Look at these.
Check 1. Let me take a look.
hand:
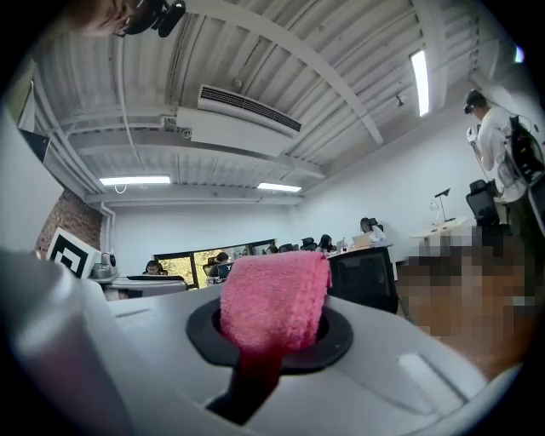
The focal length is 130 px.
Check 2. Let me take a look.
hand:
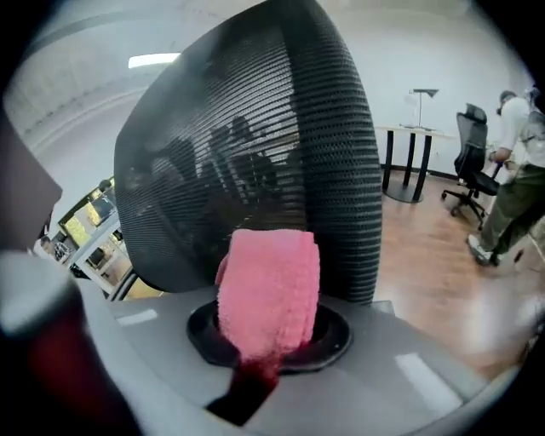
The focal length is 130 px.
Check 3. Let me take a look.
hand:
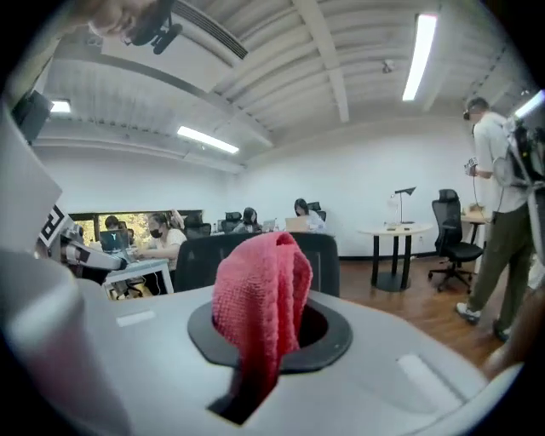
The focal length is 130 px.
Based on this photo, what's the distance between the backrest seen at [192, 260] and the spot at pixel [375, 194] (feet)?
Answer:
8.4
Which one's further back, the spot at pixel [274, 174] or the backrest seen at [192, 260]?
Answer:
spot at pixel [274, 174]
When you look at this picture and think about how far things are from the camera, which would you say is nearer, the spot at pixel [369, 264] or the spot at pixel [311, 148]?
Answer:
spot at pixel [369, 264]
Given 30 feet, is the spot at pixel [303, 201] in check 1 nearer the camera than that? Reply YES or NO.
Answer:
YES
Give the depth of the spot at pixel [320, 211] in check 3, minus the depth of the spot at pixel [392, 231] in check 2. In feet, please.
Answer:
4.4
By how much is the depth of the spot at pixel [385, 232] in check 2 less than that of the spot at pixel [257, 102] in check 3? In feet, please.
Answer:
2.9
